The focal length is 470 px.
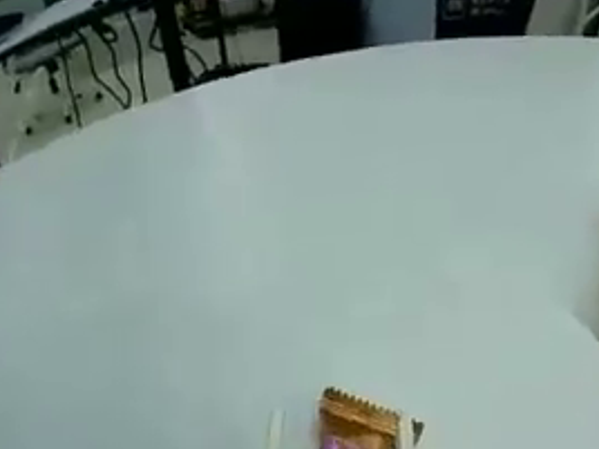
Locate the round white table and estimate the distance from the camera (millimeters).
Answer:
[253, 249], 284 millimeters

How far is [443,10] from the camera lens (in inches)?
76.30

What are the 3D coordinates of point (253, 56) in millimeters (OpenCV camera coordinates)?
(-323, -1195, 3181)

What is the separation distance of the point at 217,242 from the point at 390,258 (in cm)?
10.6

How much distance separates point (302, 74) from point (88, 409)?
44.3 cm

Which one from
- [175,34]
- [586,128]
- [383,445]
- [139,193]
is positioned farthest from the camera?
[175,34]

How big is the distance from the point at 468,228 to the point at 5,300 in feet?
1.015

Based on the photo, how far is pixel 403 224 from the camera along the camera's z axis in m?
0.289

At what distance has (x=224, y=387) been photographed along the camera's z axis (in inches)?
8.07

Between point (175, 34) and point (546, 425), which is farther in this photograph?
point (175, 34)

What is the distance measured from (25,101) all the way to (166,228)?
3.556 m

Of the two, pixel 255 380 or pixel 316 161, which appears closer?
pixel 255 380

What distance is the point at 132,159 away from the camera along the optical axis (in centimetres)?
41.0

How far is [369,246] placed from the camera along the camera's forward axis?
27.4 centimetres

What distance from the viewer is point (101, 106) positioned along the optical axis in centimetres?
297.0

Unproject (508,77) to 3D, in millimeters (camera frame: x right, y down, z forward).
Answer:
(243, -190, 515)

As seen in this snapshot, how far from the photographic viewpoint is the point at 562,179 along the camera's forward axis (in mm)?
324

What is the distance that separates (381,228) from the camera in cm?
28.7
